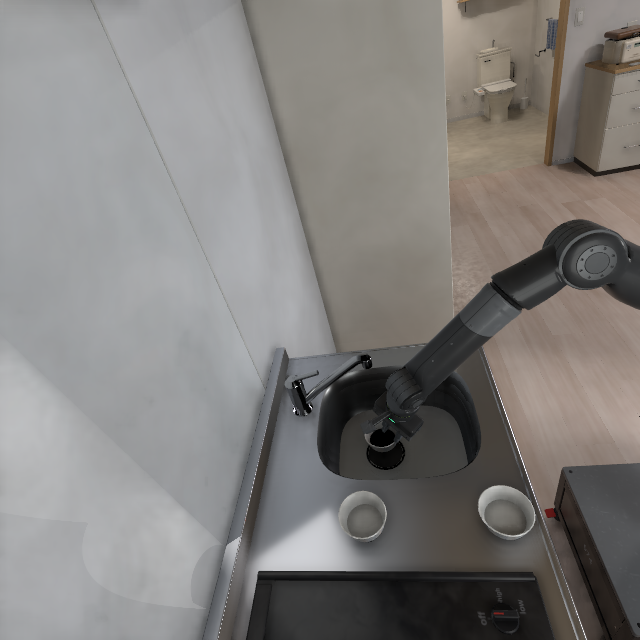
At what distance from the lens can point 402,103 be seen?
1484 millimetres

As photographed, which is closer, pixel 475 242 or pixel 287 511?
pixel 287 511

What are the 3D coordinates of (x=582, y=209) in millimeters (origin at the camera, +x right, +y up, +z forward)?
(2104, 886, 3207)

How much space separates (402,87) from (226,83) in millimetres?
684

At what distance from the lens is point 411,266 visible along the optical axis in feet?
6.23

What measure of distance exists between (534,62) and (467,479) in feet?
21.77

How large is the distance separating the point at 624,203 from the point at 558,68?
1.38 meters

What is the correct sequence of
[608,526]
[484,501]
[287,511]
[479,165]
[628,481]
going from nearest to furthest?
[484,501]
[287,511]
[608,526]
[628,481]
[479,165]

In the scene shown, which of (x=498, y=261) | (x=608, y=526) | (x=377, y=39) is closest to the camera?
(x=608, y=526)

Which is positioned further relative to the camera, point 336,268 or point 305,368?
point 336,268

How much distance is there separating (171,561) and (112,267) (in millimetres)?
451

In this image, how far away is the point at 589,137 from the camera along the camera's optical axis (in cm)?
357.9

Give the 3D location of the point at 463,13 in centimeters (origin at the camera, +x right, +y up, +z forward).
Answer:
(189.6, 404.9, 528.6)

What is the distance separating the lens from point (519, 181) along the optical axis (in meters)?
3.88

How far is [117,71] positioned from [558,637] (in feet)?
3.63

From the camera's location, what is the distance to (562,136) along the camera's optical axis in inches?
151.25

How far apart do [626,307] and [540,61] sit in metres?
4.70

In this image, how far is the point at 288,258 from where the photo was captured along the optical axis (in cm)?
151.1

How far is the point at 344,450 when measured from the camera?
43.94 inches

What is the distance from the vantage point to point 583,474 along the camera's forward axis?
130.9 cm

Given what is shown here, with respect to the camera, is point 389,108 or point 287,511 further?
point 389,108

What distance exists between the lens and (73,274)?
49.8cm

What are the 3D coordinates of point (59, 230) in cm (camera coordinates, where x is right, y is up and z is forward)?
(-31.6, 10.9, 48.6)
